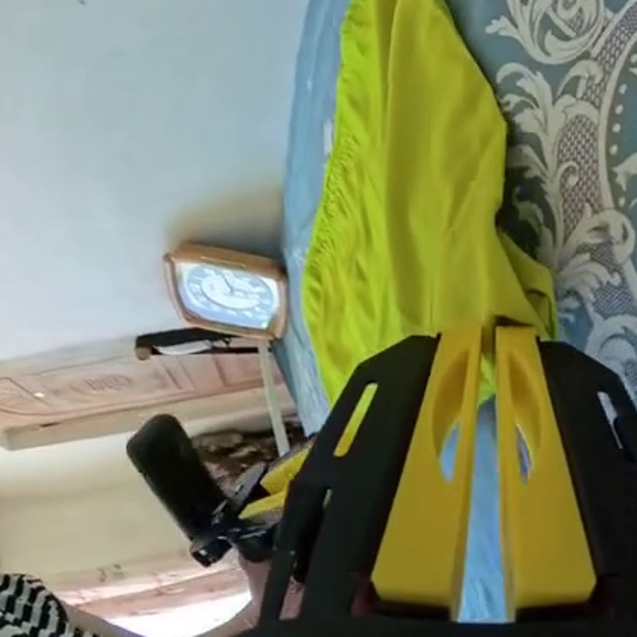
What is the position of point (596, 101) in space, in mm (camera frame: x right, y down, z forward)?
(103, -91, 132)

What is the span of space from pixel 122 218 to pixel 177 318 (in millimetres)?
529

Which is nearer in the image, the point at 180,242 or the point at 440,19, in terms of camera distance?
the point at 440,19

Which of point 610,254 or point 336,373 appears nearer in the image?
point 610,254

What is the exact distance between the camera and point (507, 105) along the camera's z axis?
193 millimetres

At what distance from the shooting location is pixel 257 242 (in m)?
1.288

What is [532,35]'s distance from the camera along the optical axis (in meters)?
0.162

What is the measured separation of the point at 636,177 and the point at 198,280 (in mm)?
1288

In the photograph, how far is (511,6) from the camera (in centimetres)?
17.3

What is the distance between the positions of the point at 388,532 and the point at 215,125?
99.5cm

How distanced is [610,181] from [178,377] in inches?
88.54

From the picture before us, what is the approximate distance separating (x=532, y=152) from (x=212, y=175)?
3.195 feet

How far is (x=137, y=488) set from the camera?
3201mm

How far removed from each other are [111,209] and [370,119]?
0.923 metres

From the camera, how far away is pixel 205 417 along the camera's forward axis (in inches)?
99.24

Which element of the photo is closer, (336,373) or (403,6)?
(403,6)

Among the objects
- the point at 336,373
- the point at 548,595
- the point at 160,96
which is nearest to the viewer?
the point at 548,595

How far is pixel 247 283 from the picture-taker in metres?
1.295

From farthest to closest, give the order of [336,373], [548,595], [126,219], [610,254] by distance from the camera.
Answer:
[126,219] > [336,373] > [610,254] > [548,595]

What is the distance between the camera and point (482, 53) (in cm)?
20.7

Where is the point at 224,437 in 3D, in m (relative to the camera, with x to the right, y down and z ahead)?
(-0.609, 0.705, 2.638)

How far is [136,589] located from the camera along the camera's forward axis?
9.367 ft

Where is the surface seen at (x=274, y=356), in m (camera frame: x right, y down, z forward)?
(-0.158, 0.130, 1.532)
